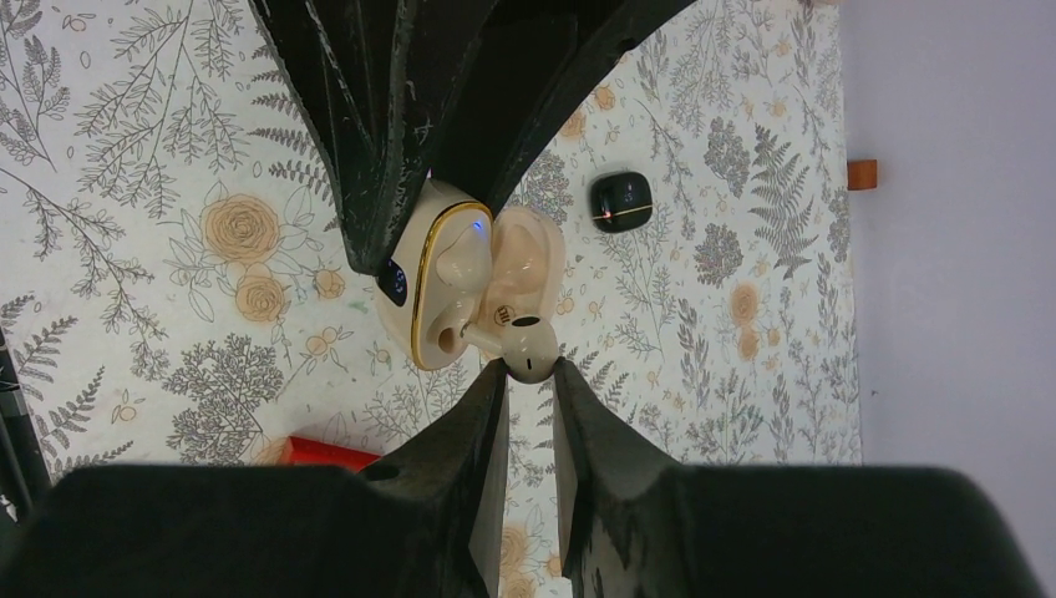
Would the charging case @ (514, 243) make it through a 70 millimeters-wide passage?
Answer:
Yes.
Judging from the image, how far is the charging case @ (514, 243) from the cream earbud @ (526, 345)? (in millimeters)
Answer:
About 30 millimeters apart.
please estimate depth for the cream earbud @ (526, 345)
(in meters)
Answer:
Approximately 0.139 meters.
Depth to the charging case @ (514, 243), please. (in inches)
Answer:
Approximately 5.9 inches.
